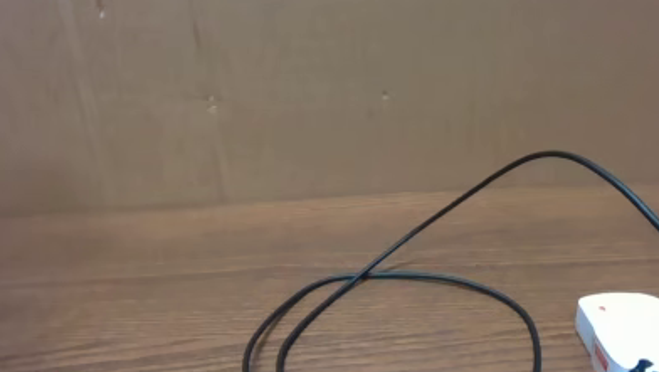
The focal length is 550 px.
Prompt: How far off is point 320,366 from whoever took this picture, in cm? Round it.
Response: Around 38 centimeters.

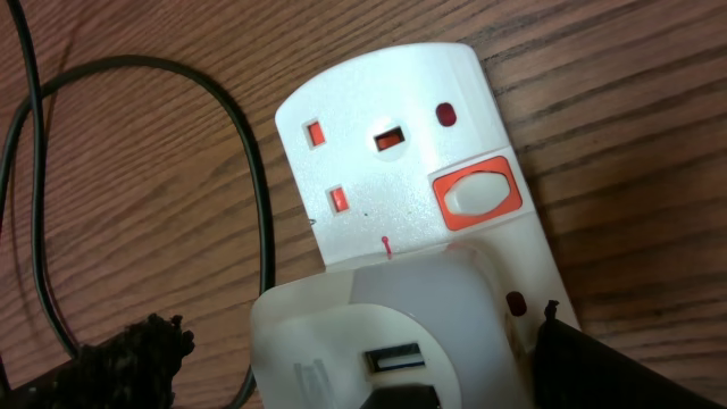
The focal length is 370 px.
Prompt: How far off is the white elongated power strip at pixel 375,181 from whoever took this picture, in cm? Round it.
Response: Around 11 centimeters.

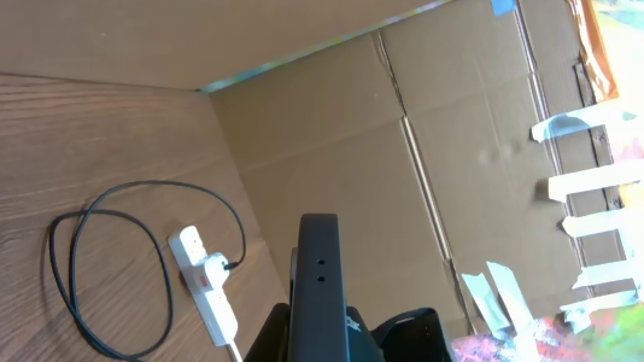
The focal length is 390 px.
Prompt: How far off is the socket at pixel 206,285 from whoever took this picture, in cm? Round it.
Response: Around 62 centimeters.

